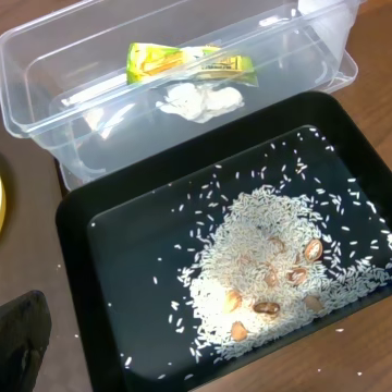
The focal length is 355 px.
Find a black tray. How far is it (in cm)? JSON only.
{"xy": [108, 251], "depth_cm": 32.0}
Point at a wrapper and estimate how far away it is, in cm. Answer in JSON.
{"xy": [188, 63], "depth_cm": 27.6}
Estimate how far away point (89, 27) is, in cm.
33.9
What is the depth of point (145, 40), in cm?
37.5
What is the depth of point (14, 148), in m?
0.386
